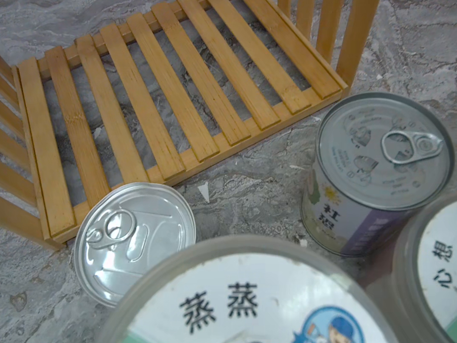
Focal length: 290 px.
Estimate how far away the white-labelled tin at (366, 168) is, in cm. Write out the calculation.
True size ≈ 7.0 cm
Edge pixels: (324, 118), (407, 217)
Apparent size = √((407 − 324)² + (217 − 118)²) = 129 px
Distance from the camera = focal length × true size ÷ apparent size = 290 × 7.0 ÷ 129 = 15.7 cm
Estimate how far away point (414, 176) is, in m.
0.154
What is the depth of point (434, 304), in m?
0.123
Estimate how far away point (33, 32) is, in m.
0.352
